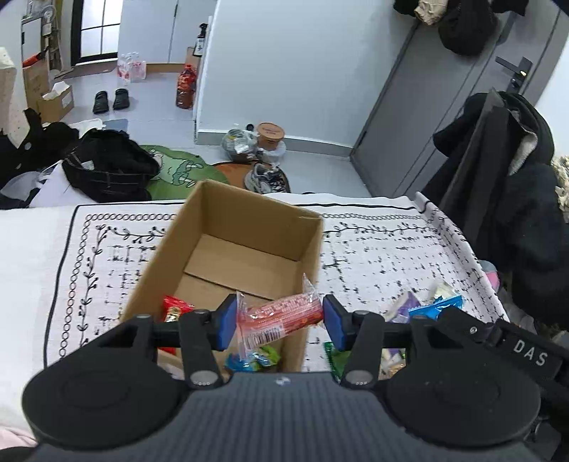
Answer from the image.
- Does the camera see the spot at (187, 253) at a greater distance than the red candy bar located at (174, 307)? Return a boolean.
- true
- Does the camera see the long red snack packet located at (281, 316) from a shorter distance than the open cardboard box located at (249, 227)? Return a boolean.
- true
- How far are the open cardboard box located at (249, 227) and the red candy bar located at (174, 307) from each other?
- 13.8 cm
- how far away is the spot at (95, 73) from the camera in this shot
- 165.5 cm
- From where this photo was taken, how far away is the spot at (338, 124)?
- 139.1 cm
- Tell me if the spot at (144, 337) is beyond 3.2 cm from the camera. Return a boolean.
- true
